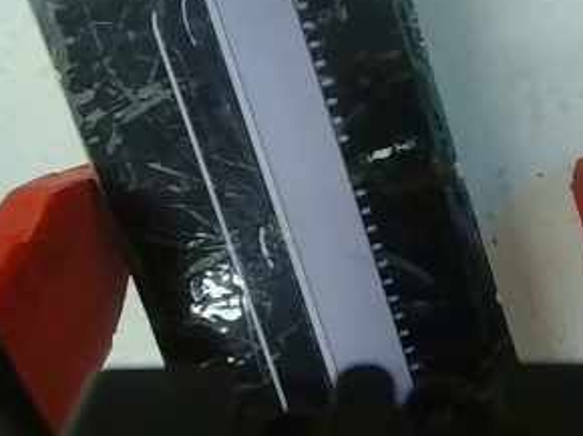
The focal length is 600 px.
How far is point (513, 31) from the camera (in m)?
0.122
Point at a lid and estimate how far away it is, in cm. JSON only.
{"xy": [270, 111], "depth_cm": 9.5}
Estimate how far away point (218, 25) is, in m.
0.094
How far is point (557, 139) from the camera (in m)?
0.122
